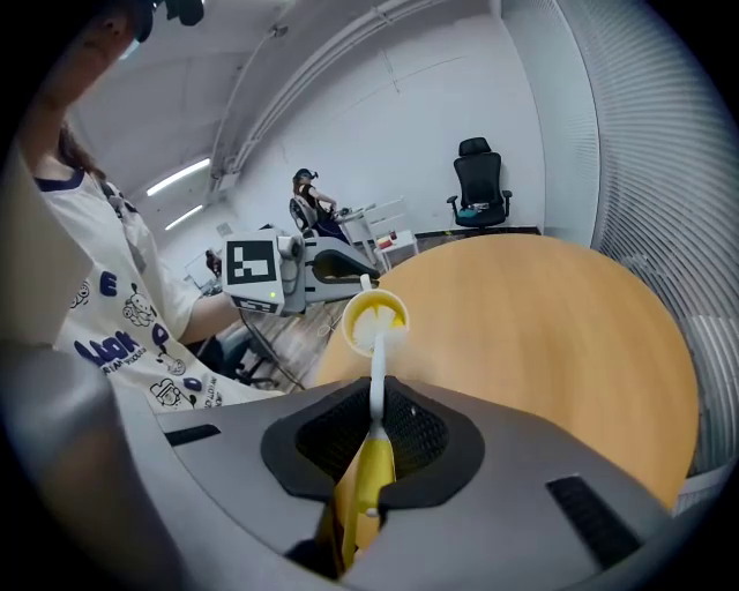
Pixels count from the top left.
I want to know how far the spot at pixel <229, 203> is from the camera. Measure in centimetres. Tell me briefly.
In this image, the depth of the spot at pixel <229, 203> is roughly 414.1 cm.
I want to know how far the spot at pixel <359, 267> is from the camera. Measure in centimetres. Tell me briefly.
In this image, the depth of the spot at pixel <359, 267> is roughly 25.0 cm.
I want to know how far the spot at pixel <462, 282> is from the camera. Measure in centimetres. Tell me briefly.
In this image, the depth of the spot at pixel <462, 282> is roughly 49.4 cm.
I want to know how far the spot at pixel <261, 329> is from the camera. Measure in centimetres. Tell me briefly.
In this image, the depth of the spot at pixel <261, 329> is roughly 223.1 cm.
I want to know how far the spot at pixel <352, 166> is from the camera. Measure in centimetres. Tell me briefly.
In this image, the depth of the spot at pixel <352, 166> is roughly 228.6 cm.
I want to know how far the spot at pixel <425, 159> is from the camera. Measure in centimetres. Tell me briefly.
In this image, the depth of the spot at pixel <425, 159> is roughly 182.2 cm.
